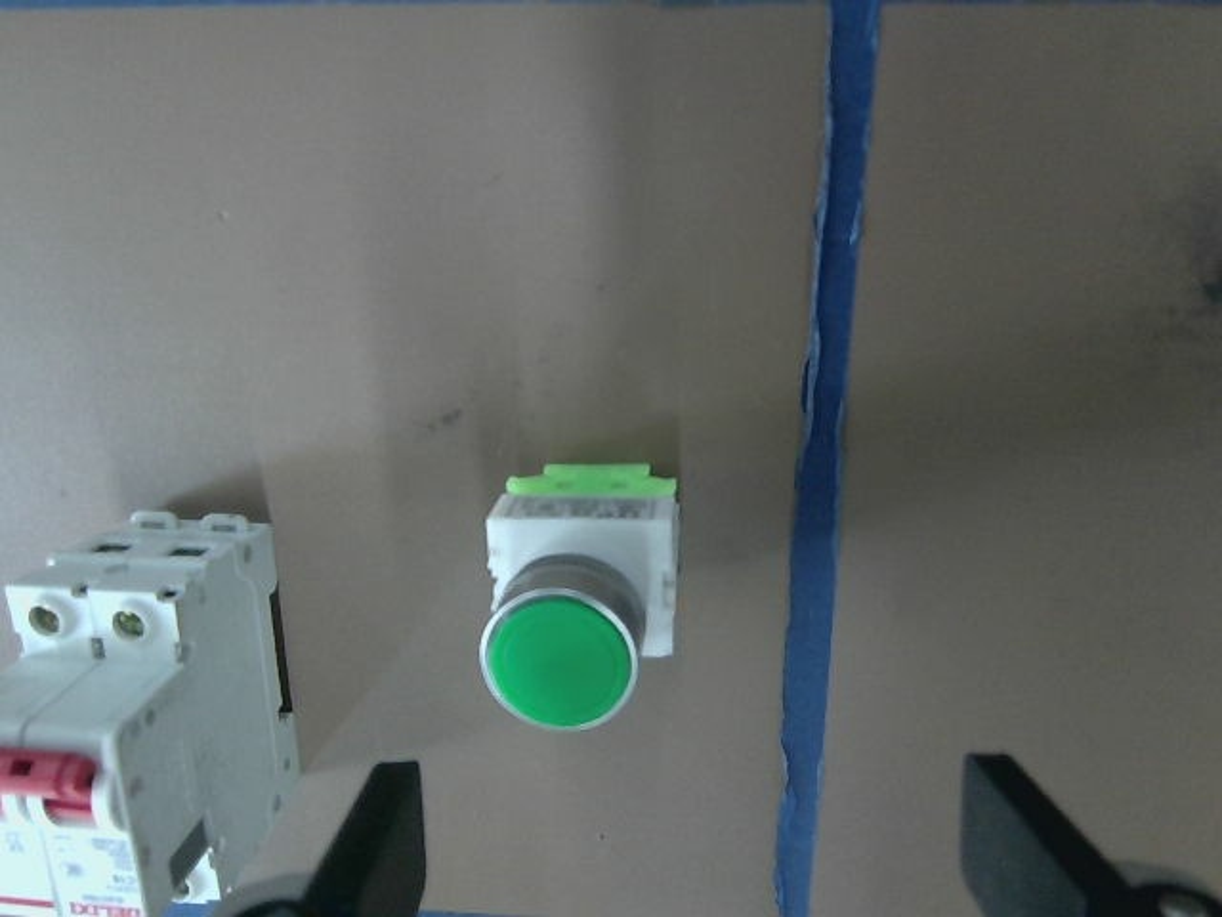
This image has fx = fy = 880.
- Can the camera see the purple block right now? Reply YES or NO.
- NO.
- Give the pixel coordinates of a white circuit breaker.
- 134,715
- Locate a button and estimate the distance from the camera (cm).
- 566,610, 14.7 centimetres
